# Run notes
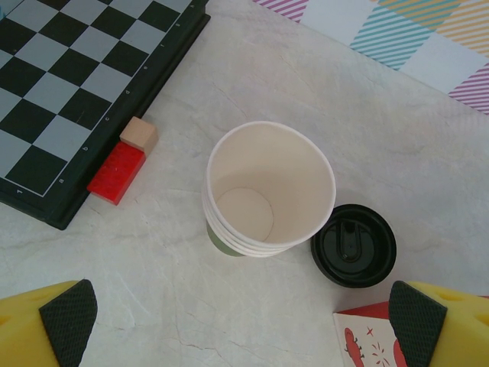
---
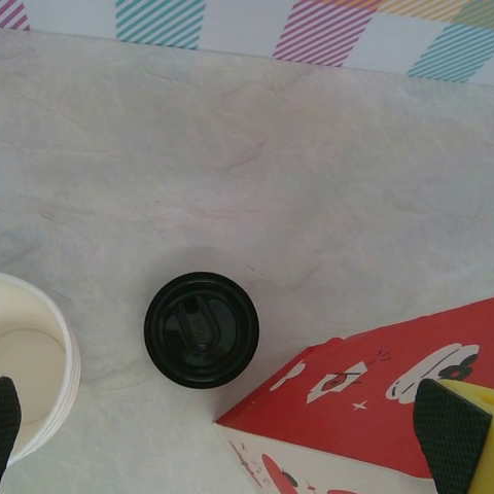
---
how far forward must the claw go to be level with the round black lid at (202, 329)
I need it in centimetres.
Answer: 20 centimetres
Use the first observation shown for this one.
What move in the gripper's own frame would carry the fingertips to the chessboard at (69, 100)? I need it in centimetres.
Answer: Left by 18 centimetres, up by 1 centimetre and forward by 26 centimetres
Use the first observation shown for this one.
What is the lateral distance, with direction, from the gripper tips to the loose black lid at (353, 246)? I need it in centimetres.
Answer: Right by 13 centimetres
